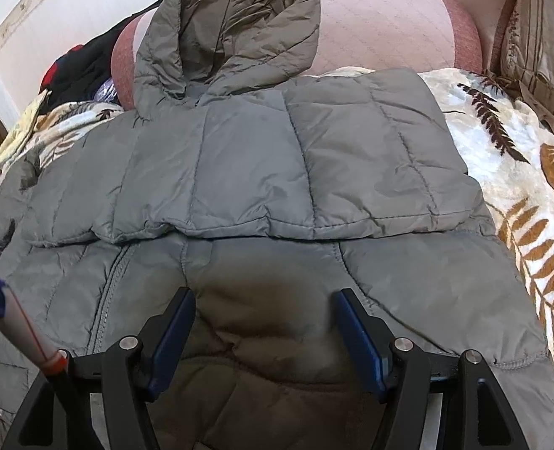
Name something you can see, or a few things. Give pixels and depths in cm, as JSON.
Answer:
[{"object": "grey hooded jacket", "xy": [269, 168], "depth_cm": 15.7}]

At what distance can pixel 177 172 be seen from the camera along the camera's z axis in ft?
0.534

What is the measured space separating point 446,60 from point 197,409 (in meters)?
0.589

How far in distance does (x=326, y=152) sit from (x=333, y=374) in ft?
0.420

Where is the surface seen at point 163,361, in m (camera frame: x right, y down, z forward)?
(-0.037, 0.046, 0.072)

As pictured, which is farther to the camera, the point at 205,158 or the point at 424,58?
the point at 424,58

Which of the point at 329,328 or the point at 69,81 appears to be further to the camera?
the point at 69,81

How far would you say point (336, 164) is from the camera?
0.153m

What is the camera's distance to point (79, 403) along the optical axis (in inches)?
1.90

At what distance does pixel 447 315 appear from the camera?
0.323 feet

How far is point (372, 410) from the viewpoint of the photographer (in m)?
0.082

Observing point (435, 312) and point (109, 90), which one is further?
point (109, 90)

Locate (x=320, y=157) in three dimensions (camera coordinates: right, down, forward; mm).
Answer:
(28, -43, 159)

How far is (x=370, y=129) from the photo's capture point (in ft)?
0.532

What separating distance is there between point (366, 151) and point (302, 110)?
0.239 ft

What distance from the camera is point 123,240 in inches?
6.26

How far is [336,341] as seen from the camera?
0.105m

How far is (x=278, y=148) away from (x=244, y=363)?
0.131 meters
